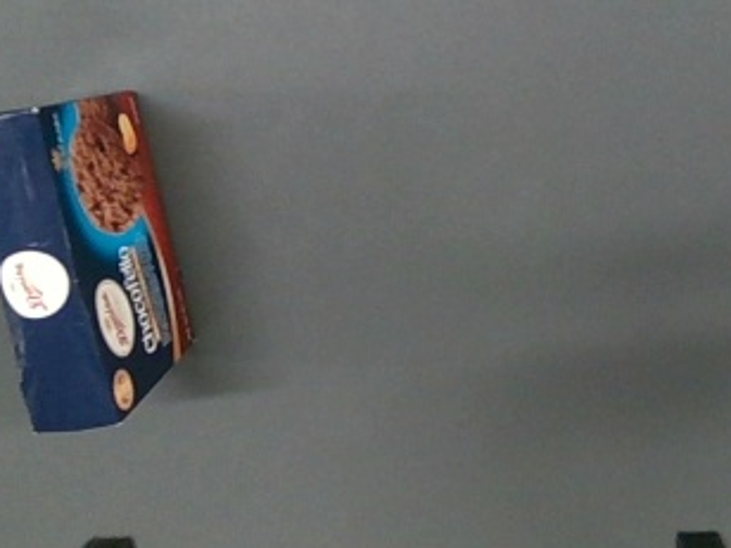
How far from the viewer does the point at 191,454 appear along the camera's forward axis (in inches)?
22.17

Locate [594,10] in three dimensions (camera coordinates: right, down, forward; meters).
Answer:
(0.119, -0.136, 0.462)

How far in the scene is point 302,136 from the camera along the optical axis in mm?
498

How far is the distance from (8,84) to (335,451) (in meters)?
0.27

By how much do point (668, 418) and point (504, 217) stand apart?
15.8cm

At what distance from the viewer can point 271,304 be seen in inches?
20.88

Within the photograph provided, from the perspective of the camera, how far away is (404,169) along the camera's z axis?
0.50 meters

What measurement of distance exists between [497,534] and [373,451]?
0.09 metres

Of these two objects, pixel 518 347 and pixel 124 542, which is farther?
pixel 518 347

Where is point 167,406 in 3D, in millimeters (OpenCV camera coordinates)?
(-114, 77, 555)

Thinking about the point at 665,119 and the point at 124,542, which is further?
the point at 665,119

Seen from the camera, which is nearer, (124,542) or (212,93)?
(124,542)

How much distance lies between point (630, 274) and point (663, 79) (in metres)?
0.11

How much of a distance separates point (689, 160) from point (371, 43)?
18.2 centimetres

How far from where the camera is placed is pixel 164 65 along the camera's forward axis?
0.49 metres

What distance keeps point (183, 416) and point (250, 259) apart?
10.5 cm

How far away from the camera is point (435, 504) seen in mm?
559

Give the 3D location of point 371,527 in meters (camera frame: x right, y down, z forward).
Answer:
(0.005, 0.154, 0.567)

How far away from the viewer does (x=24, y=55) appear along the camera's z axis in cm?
49.4

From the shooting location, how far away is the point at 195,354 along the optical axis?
1.767 ft

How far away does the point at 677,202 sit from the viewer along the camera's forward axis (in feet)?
1.61
